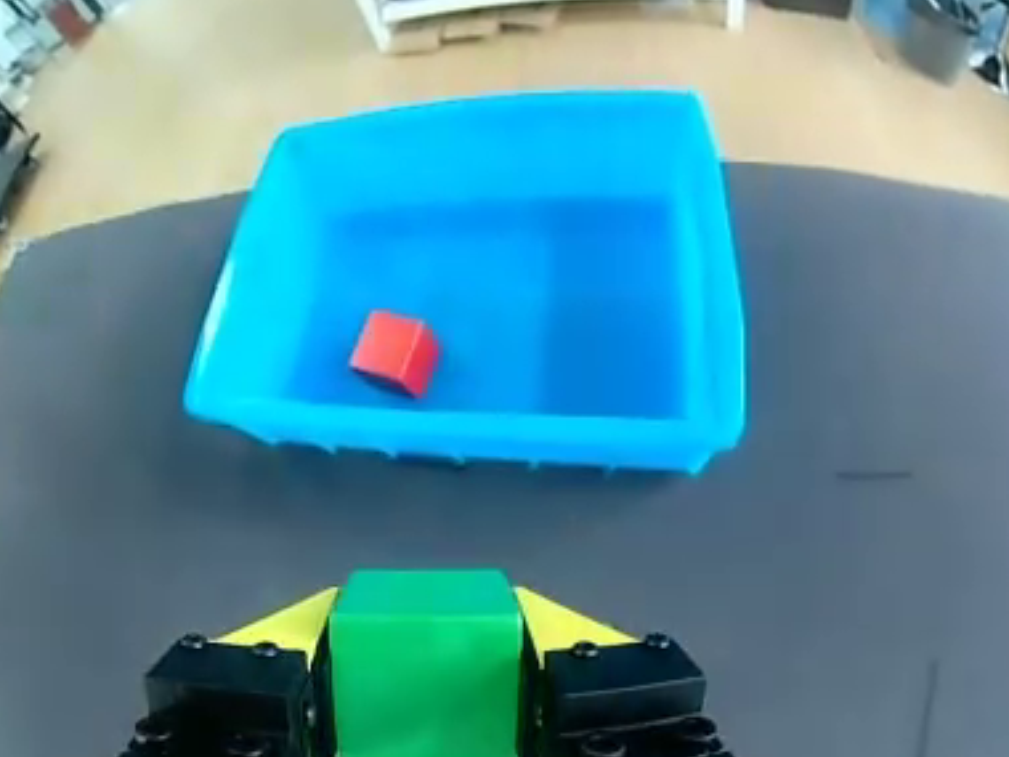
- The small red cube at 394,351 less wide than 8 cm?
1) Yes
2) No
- 1
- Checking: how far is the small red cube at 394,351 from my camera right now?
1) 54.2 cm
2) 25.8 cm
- 2
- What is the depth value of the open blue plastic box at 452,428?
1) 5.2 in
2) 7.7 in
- 2
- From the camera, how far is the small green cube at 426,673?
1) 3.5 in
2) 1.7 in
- 1
